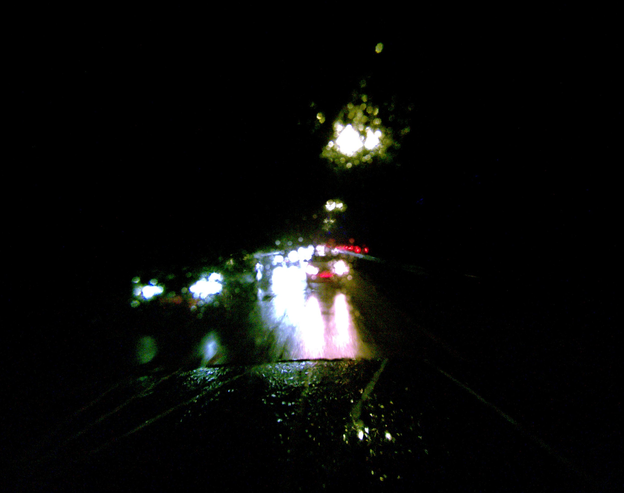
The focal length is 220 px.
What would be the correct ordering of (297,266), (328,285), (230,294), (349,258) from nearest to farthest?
1. (230,294)
2. (328,285)
3. (297,266)
4. (349,258)

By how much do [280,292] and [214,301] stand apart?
3.27 m

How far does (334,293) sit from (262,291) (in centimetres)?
297

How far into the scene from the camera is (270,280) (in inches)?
447

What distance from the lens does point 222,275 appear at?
616 centimetres

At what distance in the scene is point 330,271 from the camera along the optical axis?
8948 mm

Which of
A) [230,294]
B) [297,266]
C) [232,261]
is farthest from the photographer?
[297,266]

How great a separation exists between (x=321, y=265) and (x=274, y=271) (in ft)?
26.7

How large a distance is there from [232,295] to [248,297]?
166 cm

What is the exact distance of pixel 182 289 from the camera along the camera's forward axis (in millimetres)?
4979

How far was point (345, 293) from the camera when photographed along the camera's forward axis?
7746 mm

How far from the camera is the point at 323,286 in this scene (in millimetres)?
8863

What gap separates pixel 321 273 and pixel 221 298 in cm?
404

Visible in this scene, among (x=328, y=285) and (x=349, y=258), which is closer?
(x=328, y=285)

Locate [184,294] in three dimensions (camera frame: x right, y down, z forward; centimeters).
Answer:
(-292, 104, 498)

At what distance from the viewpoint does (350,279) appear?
34.5 feet

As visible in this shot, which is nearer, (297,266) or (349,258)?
(297,266)

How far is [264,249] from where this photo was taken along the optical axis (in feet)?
189

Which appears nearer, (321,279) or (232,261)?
(232,261)

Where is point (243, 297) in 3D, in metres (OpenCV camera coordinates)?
(-2.46, 1.71, 7.80)

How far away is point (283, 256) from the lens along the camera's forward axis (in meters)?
19.8

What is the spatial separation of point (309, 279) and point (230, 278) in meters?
3.45

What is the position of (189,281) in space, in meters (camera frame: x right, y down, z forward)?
(-2.82, 0.75, 4.99)
